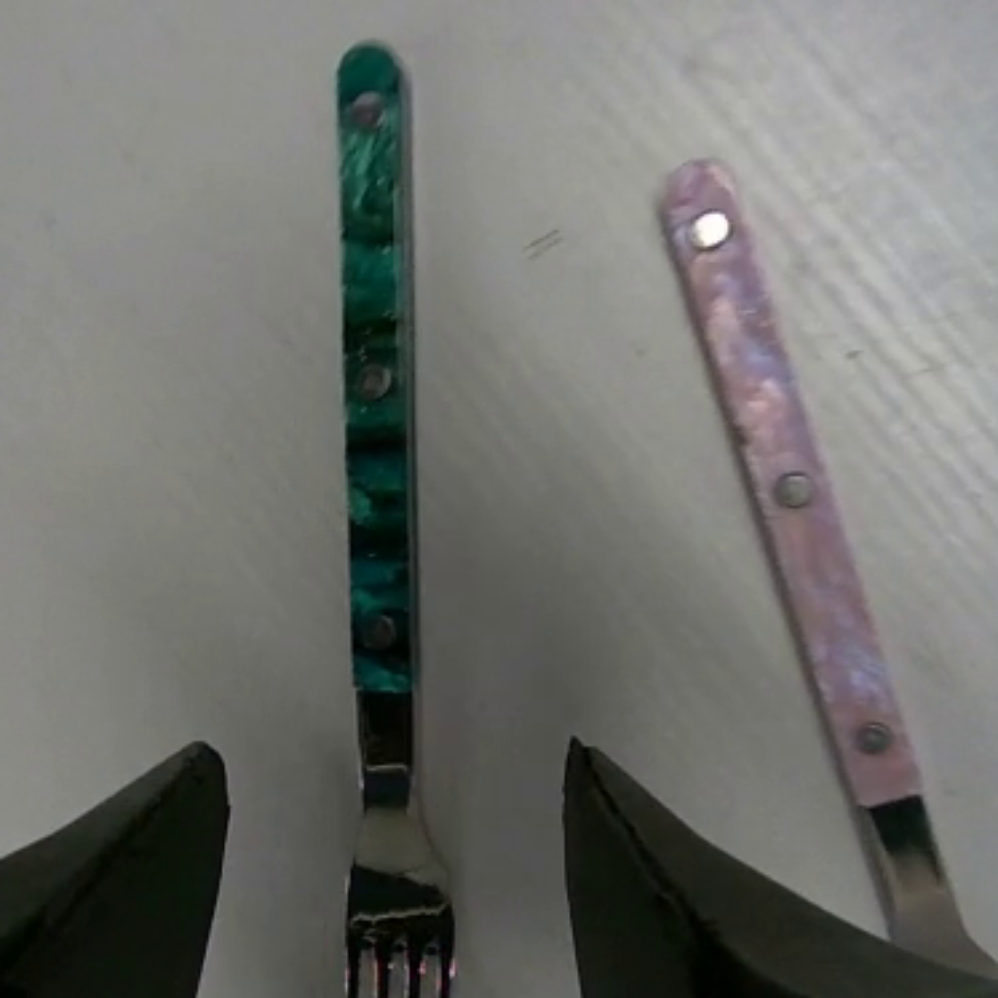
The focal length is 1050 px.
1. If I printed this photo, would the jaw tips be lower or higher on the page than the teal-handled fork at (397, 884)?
Higher.
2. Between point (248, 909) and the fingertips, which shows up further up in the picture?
The fingertips.
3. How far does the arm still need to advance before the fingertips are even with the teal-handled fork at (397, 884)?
20 millimetres.
